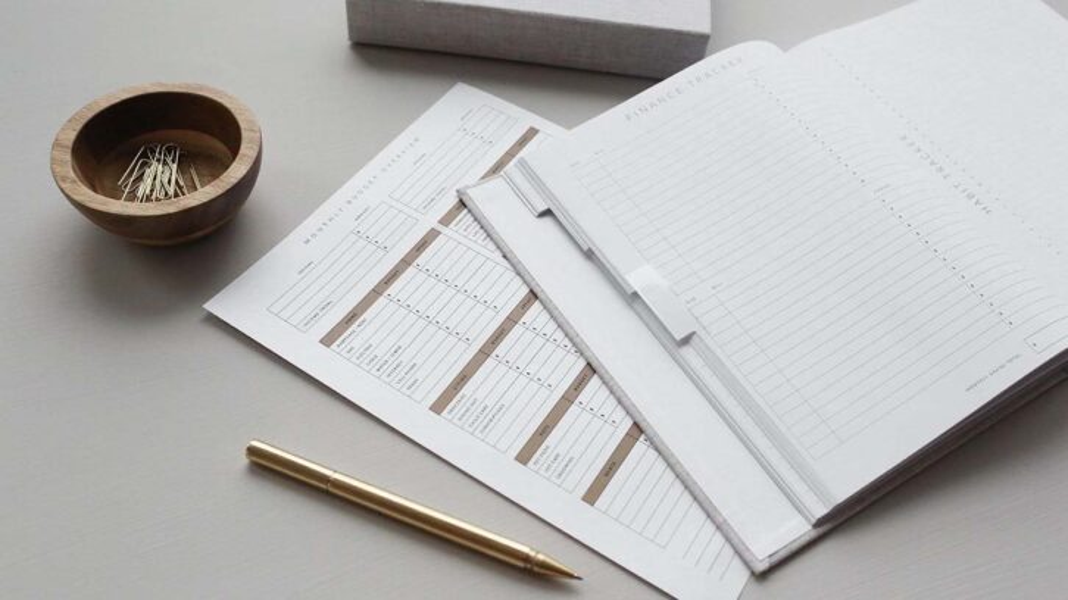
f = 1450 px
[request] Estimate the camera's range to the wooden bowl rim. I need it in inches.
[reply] 22.9 inches.
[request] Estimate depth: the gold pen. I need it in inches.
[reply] 21.6 inches.
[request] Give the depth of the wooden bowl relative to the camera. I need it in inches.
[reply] 24.8 inches.
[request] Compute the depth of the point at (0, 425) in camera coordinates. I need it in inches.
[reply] 22.3 inches.
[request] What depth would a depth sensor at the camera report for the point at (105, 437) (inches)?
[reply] 22.3 inches.
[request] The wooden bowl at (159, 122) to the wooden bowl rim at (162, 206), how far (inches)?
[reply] 2.6 inches.
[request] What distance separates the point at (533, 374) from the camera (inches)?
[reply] 23.3 inches.
